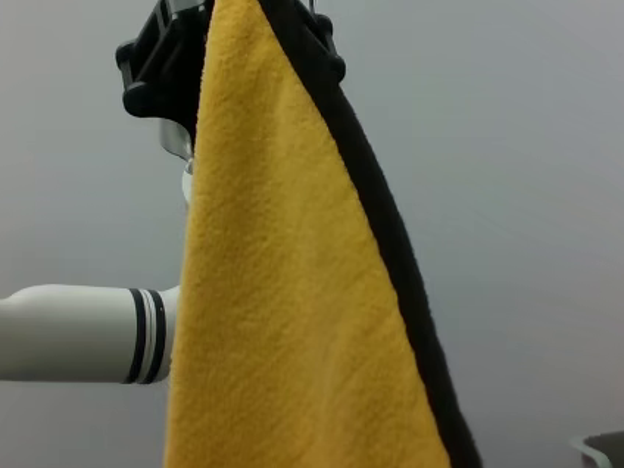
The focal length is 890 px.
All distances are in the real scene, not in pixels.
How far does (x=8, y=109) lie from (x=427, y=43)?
13.78 inches

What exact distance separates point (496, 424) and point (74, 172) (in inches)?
15.94

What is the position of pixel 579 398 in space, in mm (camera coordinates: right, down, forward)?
(223, 137, 745)

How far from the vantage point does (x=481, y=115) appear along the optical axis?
0.75 m

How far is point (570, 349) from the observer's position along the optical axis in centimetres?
74.6

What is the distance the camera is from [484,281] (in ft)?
2.44

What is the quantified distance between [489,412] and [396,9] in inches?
13.64

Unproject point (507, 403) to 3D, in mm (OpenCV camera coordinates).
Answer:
(162, 141, 741)

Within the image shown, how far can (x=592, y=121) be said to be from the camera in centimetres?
75.5

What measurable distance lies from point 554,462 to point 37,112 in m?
0.51

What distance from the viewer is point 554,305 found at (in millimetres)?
747

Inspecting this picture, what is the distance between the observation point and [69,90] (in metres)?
0.74

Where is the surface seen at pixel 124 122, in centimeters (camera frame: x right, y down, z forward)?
(-15.4, -9.2, 73.6)

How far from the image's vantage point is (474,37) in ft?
2.47

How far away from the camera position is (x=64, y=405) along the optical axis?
2.410 ft

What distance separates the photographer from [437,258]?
743mm

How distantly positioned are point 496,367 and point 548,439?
73 mm

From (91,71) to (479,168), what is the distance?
331mm
